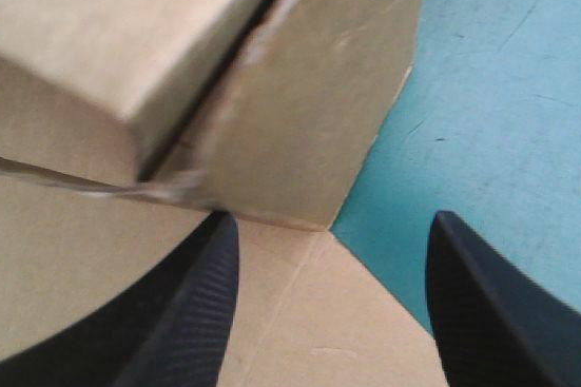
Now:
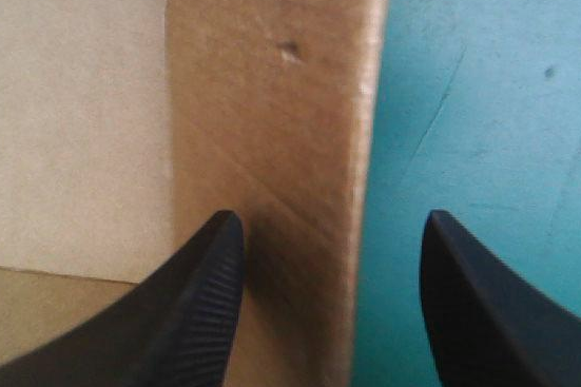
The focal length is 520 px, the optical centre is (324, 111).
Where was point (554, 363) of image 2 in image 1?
on the gripper
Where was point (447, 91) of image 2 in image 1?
[532, 9]
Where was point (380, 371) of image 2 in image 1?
hidden
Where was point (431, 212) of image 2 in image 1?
on the gripper
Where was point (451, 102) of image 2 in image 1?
[534, 17]
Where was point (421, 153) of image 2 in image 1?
[505, 50]
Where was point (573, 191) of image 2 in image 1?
out of view
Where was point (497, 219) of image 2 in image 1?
[555, 112]
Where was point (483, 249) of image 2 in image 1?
on the gripper
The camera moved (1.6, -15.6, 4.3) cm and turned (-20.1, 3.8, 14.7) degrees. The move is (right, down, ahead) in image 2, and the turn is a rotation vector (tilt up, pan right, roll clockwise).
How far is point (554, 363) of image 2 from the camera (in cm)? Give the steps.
Same point in image 1: it moves with the camera, so can't triangulate
Depth by eye ≈ 6.5 cm
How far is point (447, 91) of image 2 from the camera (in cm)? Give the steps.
Same point in image 1: (532, 9)
Lens distortion: small
Corrected for the turn = (532, 9) rotated by (20.1, -3.8, -14.7) degrees = (461, -253)
Shift in y = -253 − 91 = -344 px
Pixels from centre = -253 − 111 = -364 px
Depth = (focal length × move down − pixels from centre × move ahead) ÷ shift = (520 × (-15.6) − (-364) × 4.3) ÷ (-344) = (-8112 − (-1565.2)) ÷ (-344) = -6546.8 ÷ (-344) = 19.0 cm
